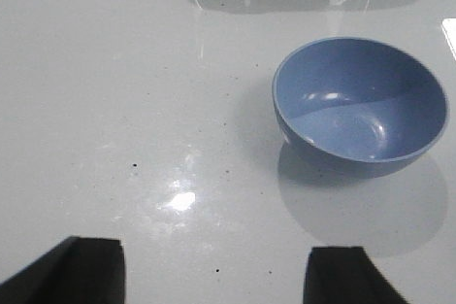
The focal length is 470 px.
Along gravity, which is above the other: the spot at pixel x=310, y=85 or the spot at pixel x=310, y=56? Of the spot at pixel x=310, y=85 and the spot at pixel x=310, y=56, the spot at pixel x=310, y=56 is higher.
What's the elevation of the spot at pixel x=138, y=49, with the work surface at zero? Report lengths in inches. The spot at pixel x=138, y=49 is 0.0 in above the work surface.
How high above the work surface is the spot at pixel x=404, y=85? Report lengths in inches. Relative to the work surface, the height of the spot at pixel x=404, y=85 is 1.4 in.
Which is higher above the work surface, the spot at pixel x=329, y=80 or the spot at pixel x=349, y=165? Of the spot at pixel x=329, y=80 and the spot at pixel x=349, y=165, the spot at pixel x=349, y=165 is higher.
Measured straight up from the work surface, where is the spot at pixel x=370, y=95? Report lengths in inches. Relative to the work surface, the height of the spot at pixel x=370, y=95 is 0.6 in.
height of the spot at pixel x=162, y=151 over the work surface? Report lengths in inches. Measured up from the work surface, the spot at pixel x=162, y=151 is at 0.0 in.
